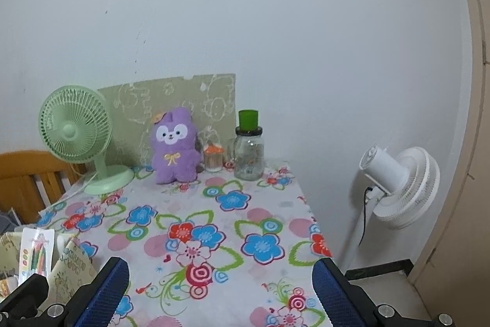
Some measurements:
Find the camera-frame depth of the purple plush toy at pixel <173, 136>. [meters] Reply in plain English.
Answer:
The camera is separated from the purple plush toy at pixel <173, 136> by 0.649 m.
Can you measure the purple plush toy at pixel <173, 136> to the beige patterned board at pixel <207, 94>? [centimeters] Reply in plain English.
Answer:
The straight-line distance between the purple plush toy at pixel <173, 136> and the beige patterned board at pixel <207, 94> is 17.1 cm.
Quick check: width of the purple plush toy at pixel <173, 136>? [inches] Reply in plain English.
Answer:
The width of the purple plush toy at pixel <173, 136> is 4.9 in.
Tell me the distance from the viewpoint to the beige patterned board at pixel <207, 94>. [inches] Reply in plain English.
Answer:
The beige patterned board at pixel <207, 94> has a depth from the camera of 26.8 in.
